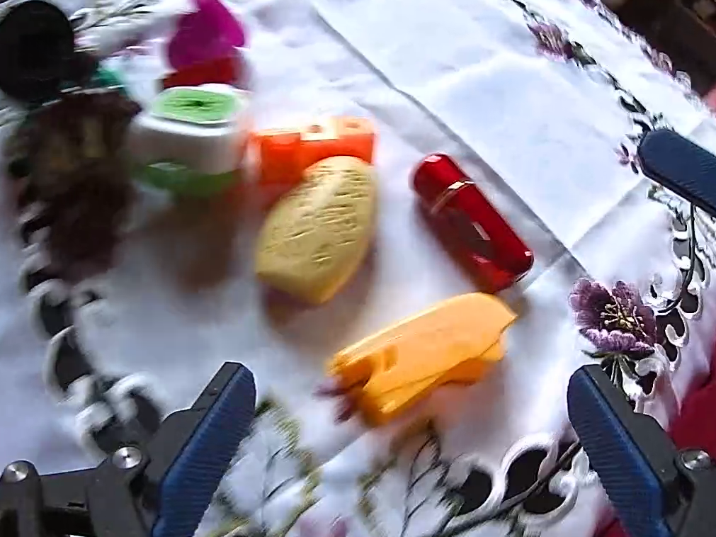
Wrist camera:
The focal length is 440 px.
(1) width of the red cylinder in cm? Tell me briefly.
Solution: The red cylinder has a width of 3.1 centimeters.
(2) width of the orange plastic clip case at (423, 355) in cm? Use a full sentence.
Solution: The orange plastic clip case at (423, 355) has a width of 2.9 centimeters.
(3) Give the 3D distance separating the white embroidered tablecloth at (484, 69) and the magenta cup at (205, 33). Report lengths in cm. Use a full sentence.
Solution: The estimated distance from the magenta cup to the white embroidered tablecloth is 20.0 centimeters.
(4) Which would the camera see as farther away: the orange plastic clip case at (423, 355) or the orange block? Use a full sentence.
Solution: Depth comparison of the orange plastic clip case at (423, 355) and the orange block: the farther is the orange block.
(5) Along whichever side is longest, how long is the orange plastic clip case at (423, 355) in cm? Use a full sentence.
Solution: Tip to tip, the orange plastic clip case at (423, 355) measures about 7.5 centimeters.
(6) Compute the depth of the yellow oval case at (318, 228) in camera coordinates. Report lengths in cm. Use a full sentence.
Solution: The yellow oval case at (318, 228) appears at a camera distance of 16.8 centimeters.
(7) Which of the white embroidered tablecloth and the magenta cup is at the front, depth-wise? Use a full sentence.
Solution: Comparing the white embroidered tablecloth with the magenta cup, the nearer to the camera is the magenta cup.
